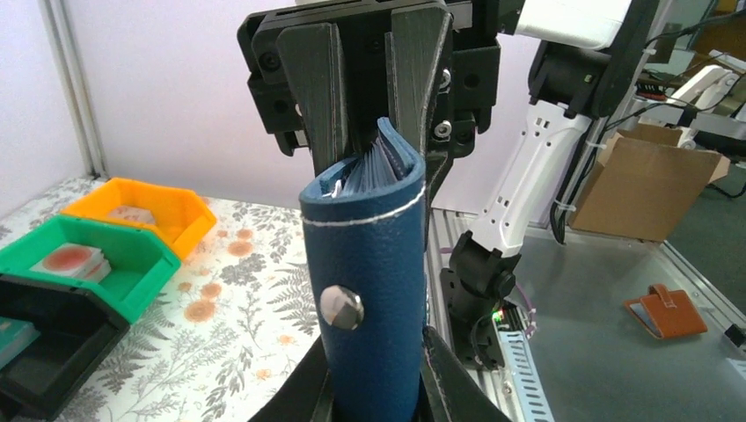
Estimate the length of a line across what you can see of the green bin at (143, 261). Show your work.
Actual size ≈ 18.6 cm
Edge pixels: (28, 234), (162, 285)
Apparent size = √((162 - 28)² + (285 - 234)²) = 143 px
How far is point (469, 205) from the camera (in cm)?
86.3
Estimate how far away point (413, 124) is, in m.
0.107
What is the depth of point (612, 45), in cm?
37.1
